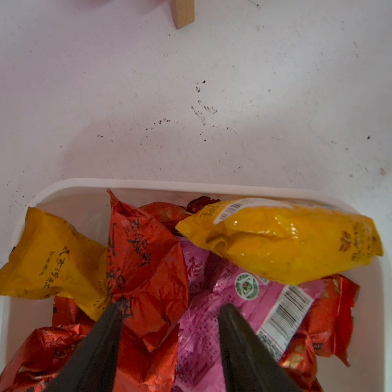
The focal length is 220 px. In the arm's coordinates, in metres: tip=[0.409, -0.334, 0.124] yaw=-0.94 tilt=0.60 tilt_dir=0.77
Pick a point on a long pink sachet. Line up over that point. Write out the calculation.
Long pink sachet: pixel (249, 295)
Spot straight below the gripper: (173, 296)
Gap right in the picture ≈ 0.042 m
Gap up in the picture ≈ -0.001 m
Picture right, in the arm's axes = (cos(yaw), sin(yaw)) = (cos(-0.94), sin(-0.94)) = (0.590, -0.808)
Picture up, in the arm's axes = (-sin(yaw), cos(yaw)) = (0.808, 0.590)
Move = gap right × picture right + gap up × picture up = 0.042 × (0.590, -0.808) + (-0.001) × (0.808, 0.590) = (0.024, -0.035) m
New position = tip + move = (0.409, -0.334) + (0.024, -0.035) = (0.433, -0.369) m
Distance to move = √(0.024² + (-0.035)²) = 0.042 m
Lined up to begin with (within 0.02 m)? 0.042 ≥ 0.02, so no
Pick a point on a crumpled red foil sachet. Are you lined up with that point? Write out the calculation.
Crumpled red foil sachet: pixel (146, 265)
Spot straight below the gripper: (173, 296)
Gap right in the picture ≈ -0.015 m
Gap up in the picture ≈ 0.016 m
Picture right, in the arm's axes = (cos(yaw), sin(yaw)) = (cos(-0.94), sin(-0.94)) = (0.590, -0.808)
Picture up, in the arm's axes = (-sin(yaw), cos(yaw)) = (0.808, 0.590)
Move = gap right × picture right + gap up × picture up = -0.015 × (0.590, -0.808) + 0.016 × (0.808, 0.590) = (0.004, 0.022) m
New position = tip + move = (0.409, -0.334) + (0.004, 0.022) = (0.413, -0.312) m
Distance to move = √(0.004² + 0.022²) = 0.022 m
Lined up (within 0.02 m)? 0.022 ≥ 0.02, so no
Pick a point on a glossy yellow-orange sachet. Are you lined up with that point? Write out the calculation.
Glossy yellow-orange sachet: pixel (278, 243)
Spot straight below the gripper: (173, 296)
Gap right in the picture ≈ 0.050 m
Gap up in the picture ≈ 0.029 m
Picture right, in the arm's axes = (cos(yaw), sin(yaw)) = (cos(-0.94), sin(-0.94)) = (0.590, -0.808)
Picture up, in the arm's axes = (-sin(yaw), cos(yaw)) = (0.808, 0.590)
Move = gap right × picture right + gap up × picture up = 0.050 × (0.590, -0.808) + 0.029 × (0.808, 0.590) = (0.053, -0.023) m
New position = tip + move = (0.409, -0.334) + (0.053, -0.023) = (0.462, -0.357) m
Distance to move = √(0.053² + (-0.023)²) = 0.058 m
Lined up (within 0.02 m)? 0.058 ≥ 0.02, so no
